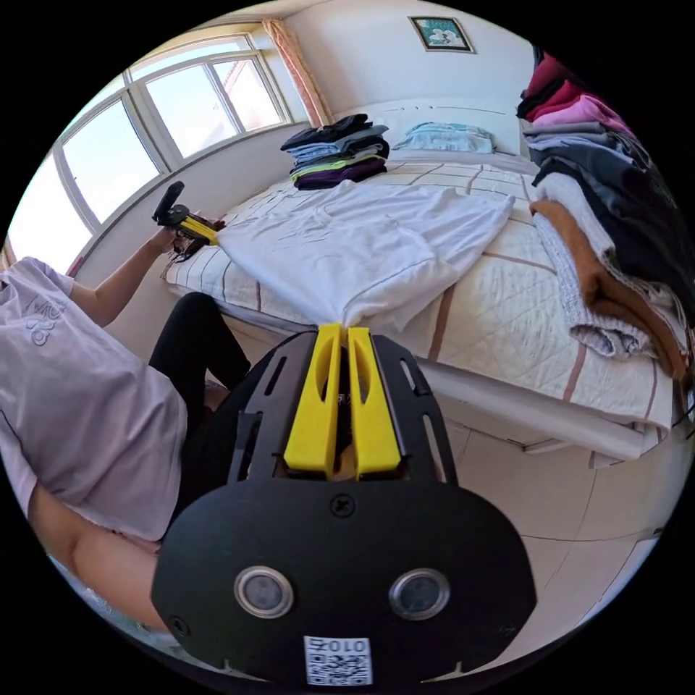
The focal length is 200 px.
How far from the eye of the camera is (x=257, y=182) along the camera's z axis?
108.3 cm

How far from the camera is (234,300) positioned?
0.454 metres

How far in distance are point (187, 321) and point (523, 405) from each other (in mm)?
732

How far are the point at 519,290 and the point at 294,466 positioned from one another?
276 mm

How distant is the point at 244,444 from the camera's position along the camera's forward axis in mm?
63

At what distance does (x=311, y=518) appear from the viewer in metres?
0.042

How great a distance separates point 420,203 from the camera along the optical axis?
0.360 meters

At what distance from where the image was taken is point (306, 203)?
21.25 inches

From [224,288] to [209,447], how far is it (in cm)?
40.8

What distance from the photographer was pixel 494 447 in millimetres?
540

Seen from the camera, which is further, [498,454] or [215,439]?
[498,454]

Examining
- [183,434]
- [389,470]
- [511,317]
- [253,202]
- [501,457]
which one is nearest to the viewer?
[389,470]

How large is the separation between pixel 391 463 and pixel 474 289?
0.748 ft

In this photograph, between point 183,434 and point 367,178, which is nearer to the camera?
point 183,434

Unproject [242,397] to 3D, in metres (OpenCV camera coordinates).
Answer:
(-0.154, 0.061, 0.272)

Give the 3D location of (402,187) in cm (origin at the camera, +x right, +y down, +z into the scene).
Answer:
(15.4, -46.5, 44.0)

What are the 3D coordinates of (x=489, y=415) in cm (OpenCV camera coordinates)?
(20.8, 8.9, 24.8)

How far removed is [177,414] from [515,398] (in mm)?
573

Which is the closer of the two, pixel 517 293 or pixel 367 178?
pixel 517 293

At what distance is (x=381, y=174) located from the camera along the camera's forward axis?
58.9 centimetres

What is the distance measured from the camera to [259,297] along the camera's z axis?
384 millimetres

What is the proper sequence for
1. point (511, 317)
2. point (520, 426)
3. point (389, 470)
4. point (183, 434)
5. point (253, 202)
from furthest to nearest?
1. point (253, 202)
2. point (183, 434)
3. point (520, 426)
4. point (511, 317)
5. point (389, 470)

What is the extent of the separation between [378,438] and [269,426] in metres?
0.039
